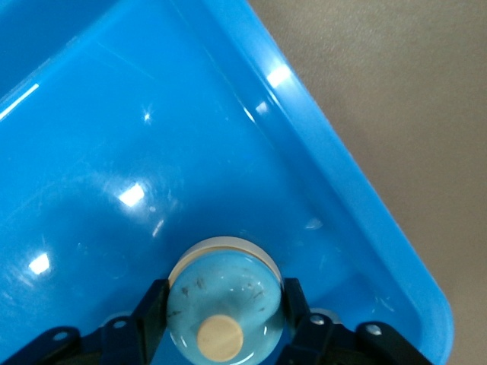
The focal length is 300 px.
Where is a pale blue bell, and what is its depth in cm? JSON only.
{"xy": [224, 300], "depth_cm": 12.5}
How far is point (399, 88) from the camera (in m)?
0.15
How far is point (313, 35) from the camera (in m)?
0.15
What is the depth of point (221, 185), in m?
0.16
